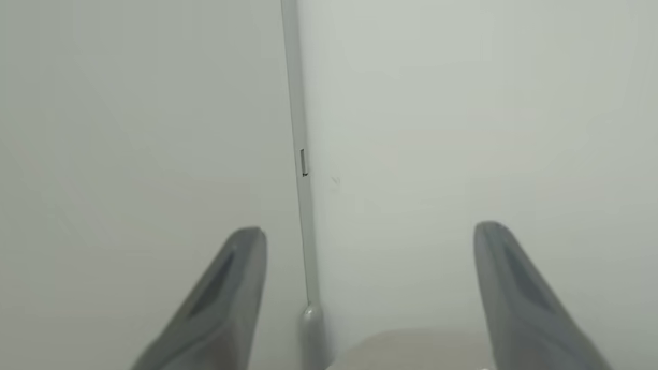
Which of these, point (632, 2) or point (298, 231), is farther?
point (298, 231)

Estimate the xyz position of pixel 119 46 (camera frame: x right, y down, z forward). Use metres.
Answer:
(-0.182, -0.121, 0.492)

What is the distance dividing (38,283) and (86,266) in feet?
0.135

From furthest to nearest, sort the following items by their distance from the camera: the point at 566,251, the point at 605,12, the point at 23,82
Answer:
the point at 566,251 > the point at 605,12 > the point at 23,82

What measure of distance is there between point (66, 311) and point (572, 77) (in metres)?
0.527

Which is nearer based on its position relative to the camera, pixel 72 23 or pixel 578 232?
pixel 72 23

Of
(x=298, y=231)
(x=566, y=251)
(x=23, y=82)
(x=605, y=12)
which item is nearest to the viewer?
(x=23, y=82)

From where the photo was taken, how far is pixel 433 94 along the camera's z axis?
2.014ft

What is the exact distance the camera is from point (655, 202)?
1.691ft

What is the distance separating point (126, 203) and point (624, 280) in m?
0.522

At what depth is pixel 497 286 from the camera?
0.089 metres

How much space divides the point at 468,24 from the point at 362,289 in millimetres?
383

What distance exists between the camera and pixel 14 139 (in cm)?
43.0

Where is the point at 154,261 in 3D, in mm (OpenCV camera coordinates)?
(-169, 75, 538)

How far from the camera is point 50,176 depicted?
1.493ft

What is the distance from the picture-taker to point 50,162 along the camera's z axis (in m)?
0.454

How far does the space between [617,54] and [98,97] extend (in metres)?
0.487

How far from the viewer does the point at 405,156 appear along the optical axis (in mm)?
654

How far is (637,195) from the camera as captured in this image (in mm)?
523

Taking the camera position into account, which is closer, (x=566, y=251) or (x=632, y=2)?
(x=632, y=2)

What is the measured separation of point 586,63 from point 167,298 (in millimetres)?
489

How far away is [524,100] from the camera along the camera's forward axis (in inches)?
22.09

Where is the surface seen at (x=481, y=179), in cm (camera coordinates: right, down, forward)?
(18.0, -0.7, 61.0)
